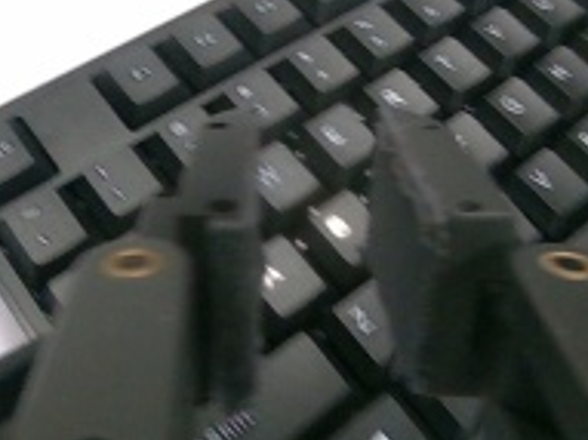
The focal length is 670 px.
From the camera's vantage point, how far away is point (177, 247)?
0.269ft

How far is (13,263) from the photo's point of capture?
0.136m

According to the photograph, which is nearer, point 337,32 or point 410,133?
point 410,133

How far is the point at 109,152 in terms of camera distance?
0.491 ft

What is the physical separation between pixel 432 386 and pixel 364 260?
57 millimetres

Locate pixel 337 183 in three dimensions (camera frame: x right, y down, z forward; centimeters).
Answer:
(0.9, -0.8, 15.2)

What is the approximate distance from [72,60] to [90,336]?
13.5 cm

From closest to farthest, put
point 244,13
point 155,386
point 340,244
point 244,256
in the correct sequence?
point 155,386, point 244,256, point 340,244, point 244,13

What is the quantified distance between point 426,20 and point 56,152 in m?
0.098

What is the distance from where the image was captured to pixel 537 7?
181mm

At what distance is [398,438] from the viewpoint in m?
0.126

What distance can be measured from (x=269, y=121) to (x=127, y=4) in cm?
7.3

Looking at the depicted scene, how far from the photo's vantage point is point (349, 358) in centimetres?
13.4

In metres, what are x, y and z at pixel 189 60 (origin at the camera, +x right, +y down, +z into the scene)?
(-0.025, -0.039, 0.161)

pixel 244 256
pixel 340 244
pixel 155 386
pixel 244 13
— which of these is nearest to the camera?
pixel 155 386

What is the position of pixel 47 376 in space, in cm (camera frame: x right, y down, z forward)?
(-2.3, 1.5, 6.2)

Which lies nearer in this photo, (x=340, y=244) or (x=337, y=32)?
(x=340, y=244)

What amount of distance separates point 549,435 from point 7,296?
0.106 metres

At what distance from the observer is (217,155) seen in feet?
0.325

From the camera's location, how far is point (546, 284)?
7.4cm

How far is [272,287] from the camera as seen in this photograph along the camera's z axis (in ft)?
0.444

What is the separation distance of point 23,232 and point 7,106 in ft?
0.115
